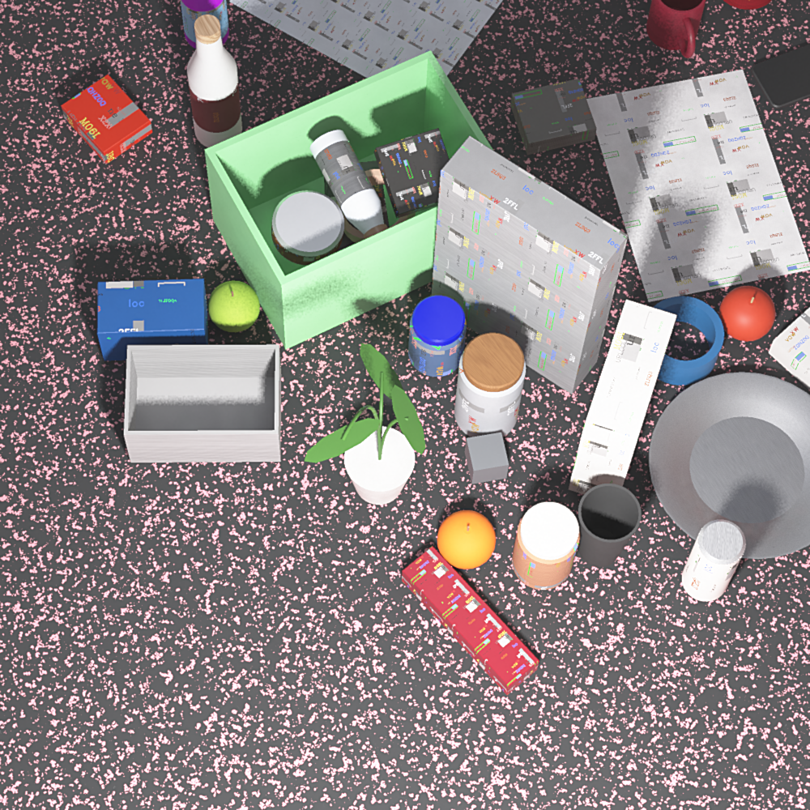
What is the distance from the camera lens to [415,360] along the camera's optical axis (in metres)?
2.550

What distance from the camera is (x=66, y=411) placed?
254.4 centimetres

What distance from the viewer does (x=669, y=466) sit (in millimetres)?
2520

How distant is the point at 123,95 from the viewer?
2689 millimetres

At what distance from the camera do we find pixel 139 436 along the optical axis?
2.450 m

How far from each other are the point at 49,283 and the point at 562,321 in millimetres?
643

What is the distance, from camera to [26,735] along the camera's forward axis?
2385mm

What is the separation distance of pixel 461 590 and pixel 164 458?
0.385 meters

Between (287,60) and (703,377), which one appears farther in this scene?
(287,60)

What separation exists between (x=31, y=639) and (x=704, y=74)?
1.115m

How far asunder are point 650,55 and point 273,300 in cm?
62.8

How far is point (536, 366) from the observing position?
256.7 cm

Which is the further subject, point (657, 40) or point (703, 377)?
point (657, 40)

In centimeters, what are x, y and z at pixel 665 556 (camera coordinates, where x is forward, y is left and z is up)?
(248.8, -30.3, -17.7)

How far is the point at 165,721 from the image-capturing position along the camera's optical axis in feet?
7.856

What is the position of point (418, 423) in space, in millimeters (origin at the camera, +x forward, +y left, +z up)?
(2332, -15, -20)

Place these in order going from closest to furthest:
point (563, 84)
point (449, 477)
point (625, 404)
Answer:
1. point (625, 404)
2. point (449, 477)
3. point (563, 84)
